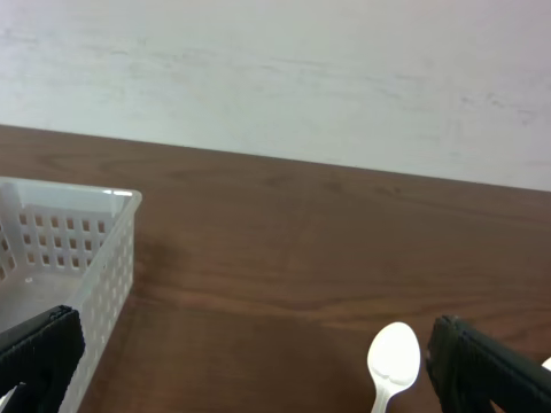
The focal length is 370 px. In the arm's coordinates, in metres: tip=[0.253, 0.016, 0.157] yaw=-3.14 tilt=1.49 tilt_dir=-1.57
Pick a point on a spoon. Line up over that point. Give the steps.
Spoon: at (395, 357)
Where the gripper would land: below the image
Offset right in the image ≈ 0.116 m
Offset up in the image ≈ 0.126 m
Image right, in the arm's axes = (cos(yaw), sin(yaw)) = (cos(-3.14), sin(-3.14)) = (-1.000, -0.002)
Image up, in the arm's axes = (-sin(yaw), cos(yaw)) = (0.002, -1.000)
Move = offset right * image right + offset up * image up = 0.116 * (-1.000, -0.002) + 0.126 * (0.002, -1.000) = (-0.116, -0.126) m
Goal = tip + move = (0.253, 0.016) + (-0.116, -0.126) = (0.137, -0.110) m
Distance to move = sqrt((-0.116)^2 + (-0.126)^2) = 0.171 m
Lined up already (within 0.02 m)? 0.171 >= 0.02, so no
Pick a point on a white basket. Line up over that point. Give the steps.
White basket: at (28, 252)
Where the gripper would land: below the image
Offset right in the image ≈ -0.196 m
Offset up in the image ≈ 0.201 m
Image right, in the arm's axes = (cos(yaw), sin(yaw)) = (cos(-3.14), sin(-3.14)) = (-1.000, -0.002)
Image up, in the arm's axes = (-sin(yaw), cos(yaw)) = (0.002, -1.000)
Move = offset right * image right + offset up * image up = -0.196 * (-1.000, -0.002) + 0.201 * (0.002, -1.000) = (0.196, -0.201) m
Goal = tip + move = (0.253, 0.016) + (0.196, -0.201) = (0.449, -0.185) m
Distance to move = sqrt(0.196^2 + (-0.201)^2) = 0.281 m
Lined up already (within 0.02 m)? 0.281 >= 0.02, so no
